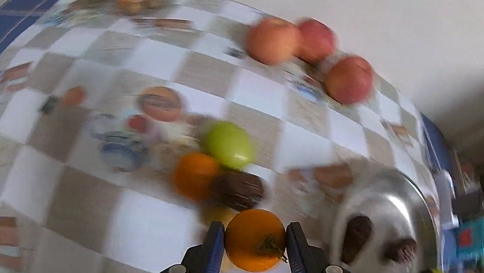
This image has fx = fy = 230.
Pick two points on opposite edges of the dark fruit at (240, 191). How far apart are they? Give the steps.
Physical span ~ 4.3 cm
Endpoints: (211, 189), (265, 193)
Span in the image = sqrt((265 - 211)**2 + (193 - 189)**2) = 54 px
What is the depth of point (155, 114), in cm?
20.5
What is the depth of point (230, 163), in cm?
18.5
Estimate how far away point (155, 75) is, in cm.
21.9
